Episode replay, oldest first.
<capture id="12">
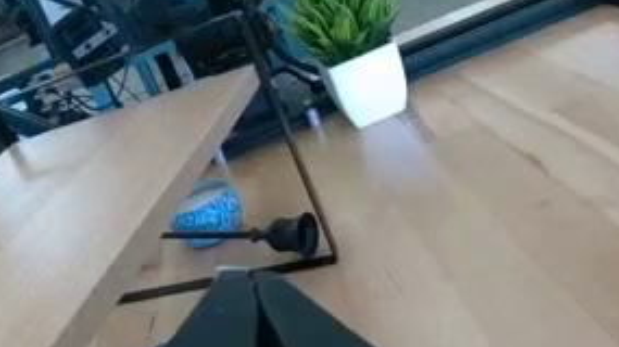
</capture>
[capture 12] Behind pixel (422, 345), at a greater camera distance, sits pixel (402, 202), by 5.9 inches.
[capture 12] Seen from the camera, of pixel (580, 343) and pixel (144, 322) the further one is pixel (144, 322).
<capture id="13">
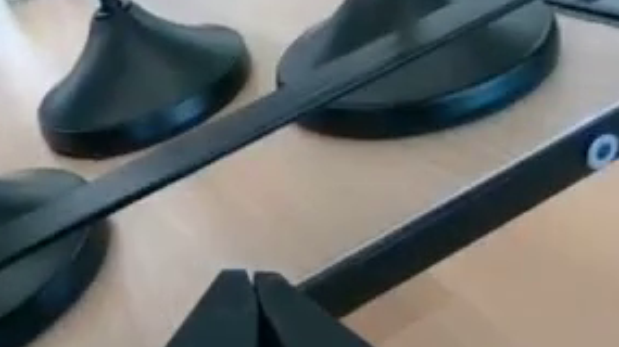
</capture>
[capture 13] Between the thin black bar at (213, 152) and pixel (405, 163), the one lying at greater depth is pixel (405, 163).
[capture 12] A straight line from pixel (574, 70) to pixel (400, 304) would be 12.6 inches long.
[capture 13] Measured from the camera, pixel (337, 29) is 7.0 inches away.
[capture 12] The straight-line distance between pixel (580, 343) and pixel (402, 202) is 7.8 inches.
